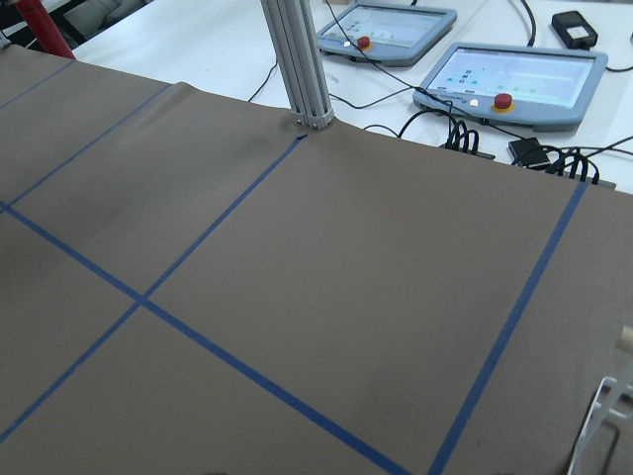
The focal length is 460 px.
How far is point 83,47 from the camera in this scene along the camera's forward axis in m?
1.51

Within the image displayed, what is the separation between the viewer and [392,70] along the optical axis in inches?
39.82

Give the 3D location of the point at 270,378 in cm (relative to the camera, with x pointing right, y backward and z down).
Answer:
(-4.8, -47.0, 14.7)

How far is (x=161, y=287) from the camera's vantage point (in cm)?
58.7

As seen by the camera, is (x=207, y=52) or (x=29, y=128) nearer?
(x=29, y=128)

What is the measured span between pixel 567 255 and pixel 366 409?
27.1cm

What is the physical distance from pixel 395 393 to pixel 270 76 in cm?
89.2

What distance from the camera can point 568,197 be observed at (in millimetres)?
543

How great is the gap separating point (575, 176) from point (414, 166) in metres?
0.22

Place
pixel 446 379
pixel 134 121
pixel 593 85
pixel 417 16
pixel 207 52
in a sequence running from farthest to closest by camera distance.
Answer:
pixel 207 52
pixel 417 16
pixel 134 121
pixel 593 85
pixel 446 379

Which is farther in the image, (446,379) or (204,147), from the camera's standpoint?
(204,147)

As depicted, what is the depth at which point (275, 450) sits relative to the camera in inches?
16.57

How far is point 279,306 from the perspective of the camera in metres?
0.53

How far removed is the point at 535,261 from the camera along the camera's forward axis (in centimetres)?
49.6

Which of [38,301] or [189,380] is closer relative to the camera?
[189,380]

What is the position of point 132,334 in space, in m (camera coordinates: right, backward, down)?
(-0.221, -0.546, 0.118)

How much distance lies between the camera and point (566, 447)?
0.37 meters

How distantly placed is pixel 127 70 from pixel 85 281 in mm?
910

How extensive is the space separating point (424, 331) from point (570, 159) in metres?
0.42

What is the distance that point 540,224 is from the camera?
527mm

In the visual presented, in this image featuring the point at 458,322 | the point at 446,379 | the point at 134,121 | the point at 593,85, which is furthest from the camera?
the point at 134,121

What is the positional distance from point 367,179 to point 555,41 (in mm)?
617

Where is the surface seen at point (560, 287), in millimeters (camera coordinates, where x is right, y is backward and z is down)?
(249, -469, 53)
